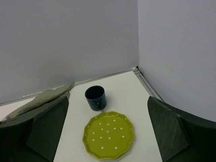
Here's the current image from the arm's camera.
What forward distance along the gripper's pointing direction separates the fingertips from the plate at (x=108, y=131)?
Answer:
10.6 cm
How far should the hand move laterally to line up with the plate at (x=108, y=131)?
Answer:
0.4 cm to the right
